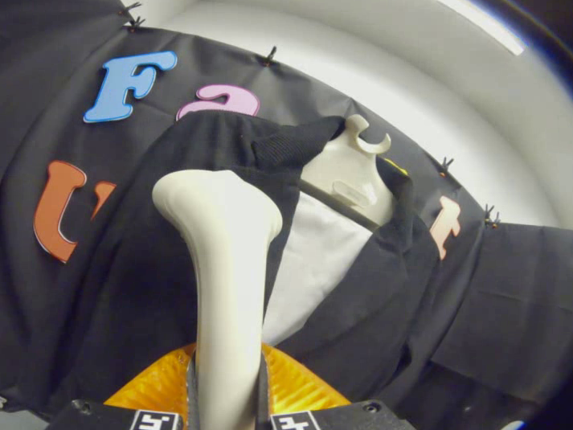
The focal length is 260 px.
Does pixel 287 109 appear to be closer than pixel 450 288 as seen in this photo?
Yes

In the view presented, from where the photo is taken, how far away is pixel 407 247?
0.919 ft

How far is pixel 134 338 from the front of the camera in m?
0.173

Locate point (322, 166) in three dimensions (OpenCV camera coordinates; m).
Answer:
(0.042, -0.062, 0.292)

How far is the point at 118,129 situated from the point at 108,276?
2.200 feet

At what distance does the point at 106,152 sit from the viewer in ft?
2.012

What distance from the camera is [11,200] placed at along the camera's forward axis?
481 mm

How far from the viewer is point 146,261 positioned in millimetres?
189

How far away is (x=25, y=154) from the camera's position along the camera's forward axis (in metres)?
0.506

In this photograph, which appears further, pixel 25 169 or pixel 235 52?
pixel 235 52

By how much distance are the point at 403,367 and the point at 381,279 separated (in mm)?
159

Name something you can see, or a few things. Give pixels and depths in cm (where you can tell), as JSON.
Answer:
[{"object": "dark jacket", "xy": [112, 286], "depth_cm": 17.6}, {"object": "garment steamer", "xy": [220, 269], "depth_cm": 11.3}, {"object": "pale hanger form", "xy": [350, 177]}]

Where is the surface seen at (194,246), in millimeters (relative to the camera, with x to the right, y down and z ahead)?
(-43, 17, 119)

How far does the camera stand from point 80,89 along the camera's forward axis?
595mm

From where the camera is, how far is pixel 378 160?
13.03 inches

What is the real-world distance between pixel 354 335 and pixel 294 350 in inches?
3.03

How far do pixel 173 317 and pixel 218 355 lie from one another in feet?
0.375
